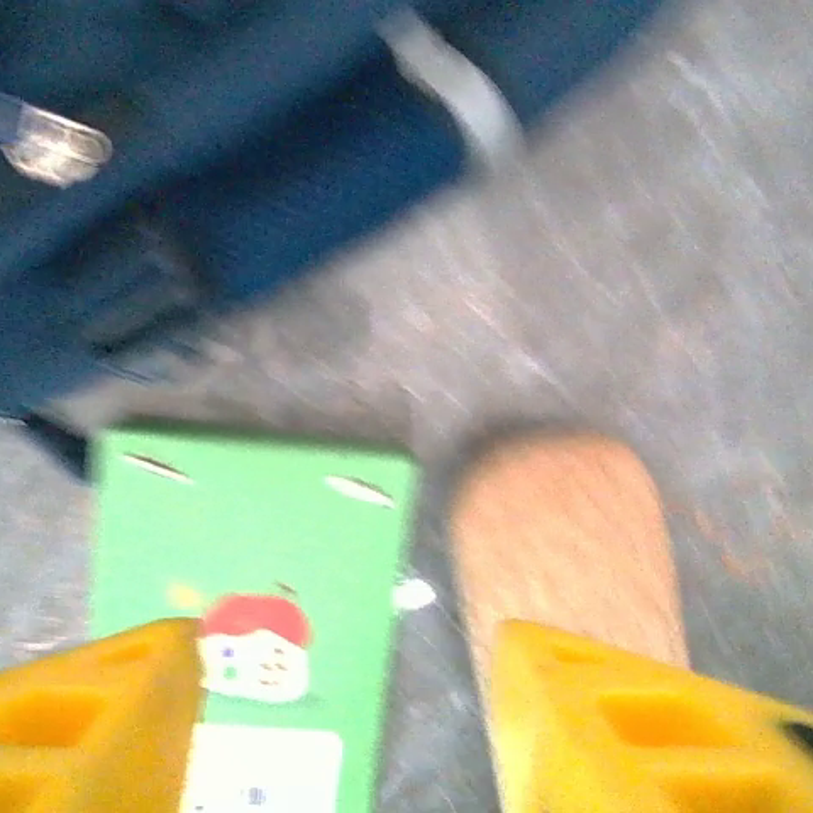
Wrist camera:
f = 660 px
Test item: indicate whether the green card is located left or right of the gripper. Reply in plain English.
Answer: The green card? left.
Test item: indicate whether the student bag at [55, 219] is located left or right of the gripper. Reply in plain English.
Answer: The student bag? left.
Test item: indicate whether the cork-coloured block is located left or right of the gripper. Reply in plain English.
Answer: The cork-coloured block? right.
